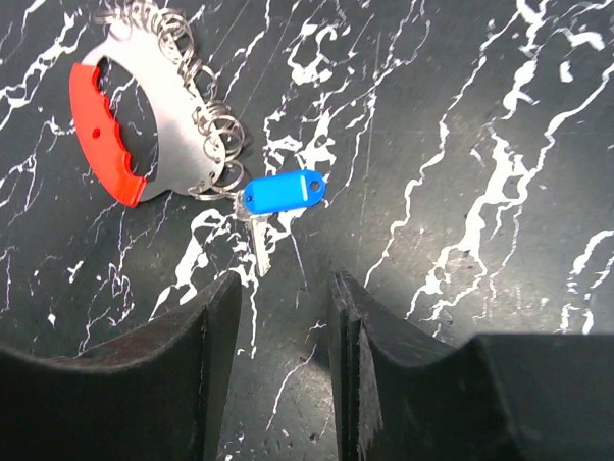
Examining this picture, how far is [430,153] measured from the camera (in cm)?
21.9

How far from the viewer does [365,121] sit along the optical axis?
23.0 centimetres

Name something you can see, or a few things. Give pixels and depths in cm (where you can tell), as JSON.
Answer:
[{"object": "key", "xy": [283, 191], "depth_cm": 23.1}, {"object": "keyring", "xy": [171, 137]}, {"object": "small wire rings", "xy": [198, 87]}]

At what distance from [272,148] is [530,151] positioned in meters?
0.141

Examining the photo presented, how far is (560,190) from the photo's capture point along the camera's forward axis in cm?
20.1

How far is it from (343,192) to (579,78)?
0.446 ft

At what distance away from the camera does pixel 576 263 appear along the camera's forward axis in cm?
19.5

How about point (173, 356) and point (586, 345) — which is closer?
point (586, 345)

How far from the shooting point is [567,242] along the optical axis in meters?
0.197

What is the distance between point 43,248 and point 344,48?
0.776ft

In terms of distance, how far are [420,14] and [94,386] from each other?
251 millimetres

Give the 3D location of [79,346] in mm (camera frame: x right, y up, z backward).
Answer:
(-144, -73, -250)

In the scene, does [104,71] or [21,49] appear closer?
[104,71]

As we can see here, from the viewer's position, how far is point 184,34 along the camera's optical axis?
0.878 feet

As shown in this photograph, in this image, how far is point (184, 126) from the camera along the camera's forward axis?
9.94 inches

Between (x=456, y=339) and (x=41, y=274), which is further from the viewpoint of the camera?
(x=41, y=274)

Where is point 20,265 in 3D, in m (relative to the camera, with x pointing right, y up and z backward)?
(-0.196, -0.024, -0.271)

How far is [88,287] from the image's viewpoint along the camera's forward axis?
0.256m
